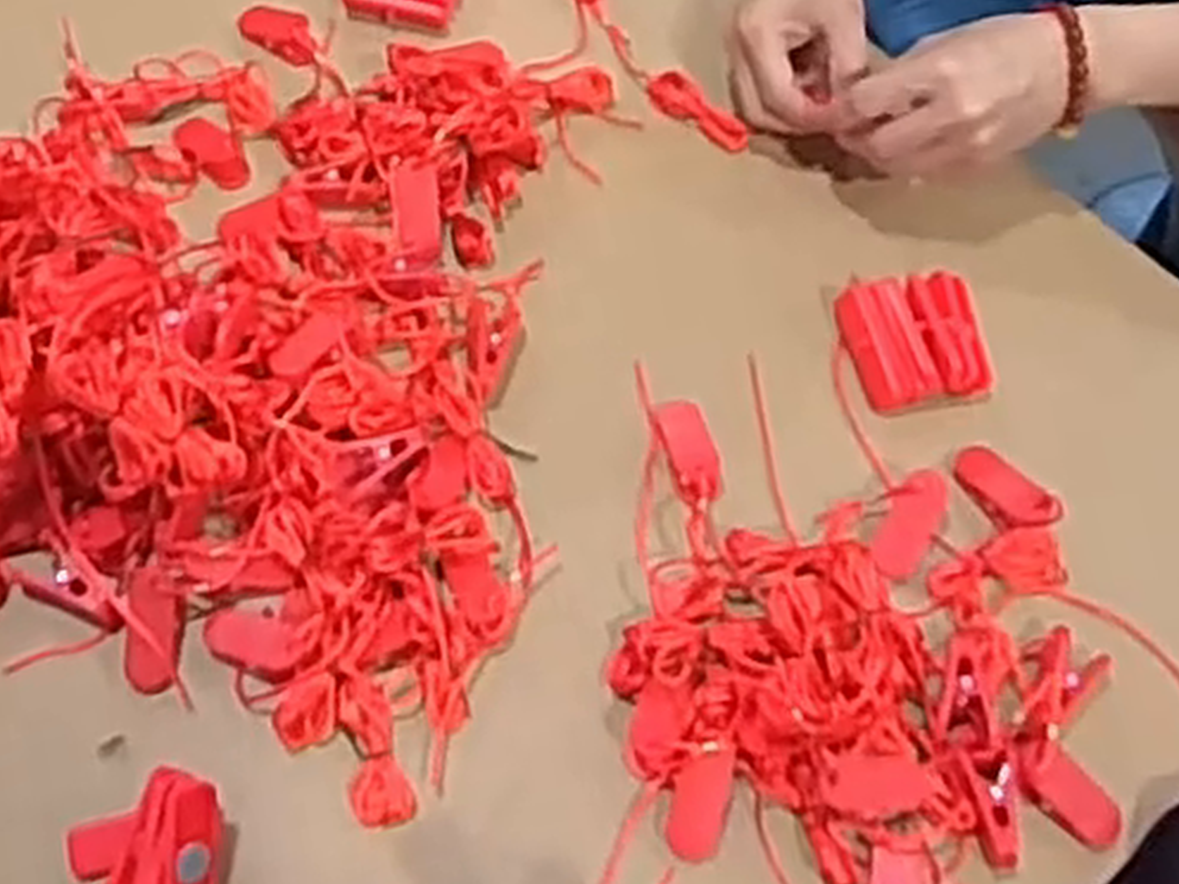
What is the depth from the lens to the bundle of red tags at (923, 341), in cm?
70.4
